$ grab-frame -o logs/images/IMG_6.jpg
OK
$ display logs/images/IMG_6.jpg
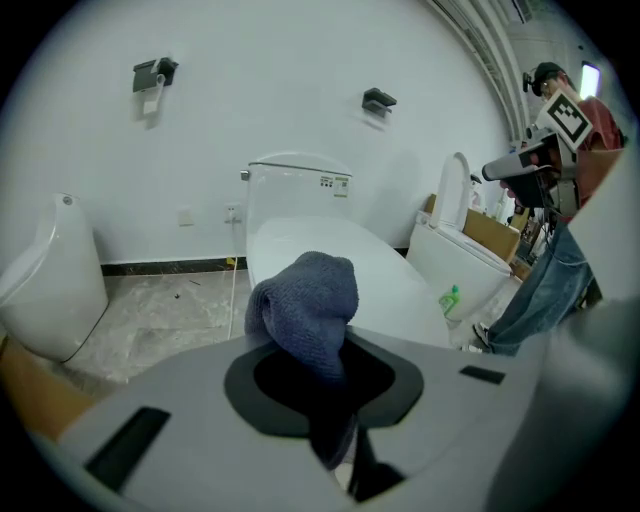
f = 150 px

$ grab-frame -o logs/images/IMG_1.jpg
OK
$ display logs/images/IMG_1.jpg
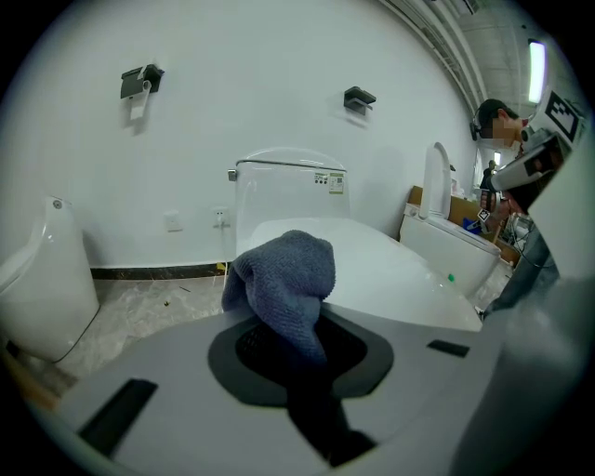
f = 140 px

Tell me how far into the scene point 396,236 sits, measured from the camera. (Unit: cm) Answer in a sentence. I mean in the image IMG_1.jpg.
From the look of it, point 396,236 is 125.8 cm from the camera.
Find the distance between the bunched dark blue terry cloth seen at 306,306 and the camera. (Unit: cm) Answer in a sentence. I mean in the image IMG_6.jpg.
The depth at the bunched dark blue terry cloth seen at 306,306 is 6.9 cm.
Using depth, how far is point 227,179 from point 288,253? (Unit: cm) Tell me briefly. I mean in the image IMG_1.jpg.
Between point 227,179 and point 288,253, the distance is 66.4 cm.
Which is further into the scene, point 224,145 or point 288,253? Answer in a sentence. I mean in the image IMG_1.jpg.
Out of point 224,145 and point 288,253, the one further from the camera is point 224,145.
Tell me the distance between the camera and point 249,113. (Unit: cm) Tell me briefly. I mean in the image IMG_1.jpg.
Point 249,113 lies at roughly 49.6 cm from the camera.
